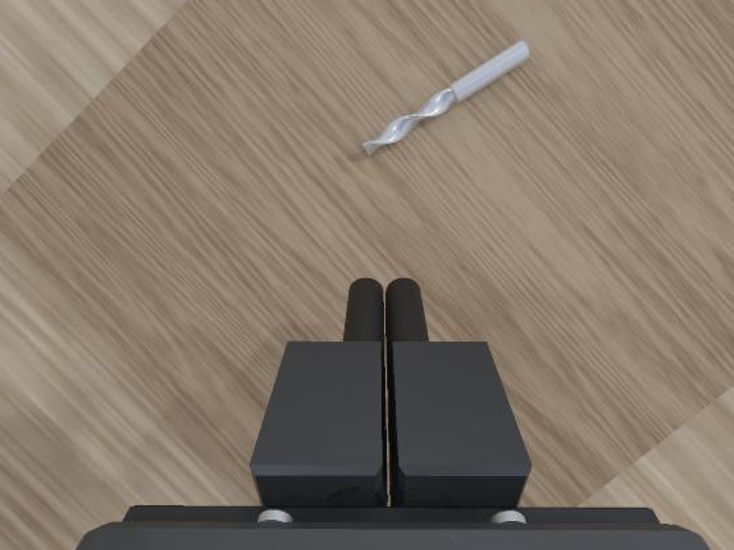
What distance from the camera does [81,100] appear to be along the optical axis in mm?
151

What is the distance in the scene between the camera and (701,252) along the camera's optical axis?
0.459ft

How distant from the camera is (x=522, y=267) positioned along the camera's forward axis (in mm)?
145

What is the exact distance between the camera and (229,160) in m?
0.148

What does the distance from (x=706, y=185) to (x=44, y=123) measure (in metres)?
0.265

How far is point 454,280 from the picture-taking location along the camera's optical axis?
5.83 inches

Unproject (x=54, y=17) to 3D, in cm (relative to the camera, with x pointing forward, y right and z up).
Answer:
(14.8, -12.6, 10.5)

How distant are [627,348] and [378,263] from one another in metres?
0.105

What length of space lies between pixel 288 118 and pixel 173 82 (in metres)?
0.048

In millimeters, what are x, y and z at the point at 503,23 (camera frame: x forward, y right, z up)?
(133, 52, 96)

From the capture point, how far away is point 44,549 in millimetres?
181

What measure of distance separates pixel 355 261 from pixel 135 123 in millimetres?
105

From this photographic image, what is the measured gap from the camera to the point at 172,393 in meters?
0.163

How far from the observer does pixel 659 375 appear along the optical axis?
14.7 centimetres

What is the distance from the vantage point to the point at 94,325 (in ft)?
0.530

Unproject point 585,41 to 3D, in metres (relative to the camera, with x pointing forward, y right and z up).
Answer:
(0.132, 0.082, 0.088)
